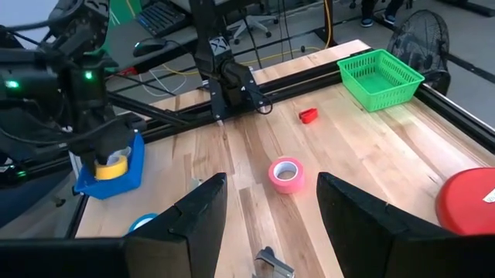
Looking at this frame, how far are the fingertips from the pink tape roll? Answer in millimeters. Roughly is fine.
Estimated at 347 mm.
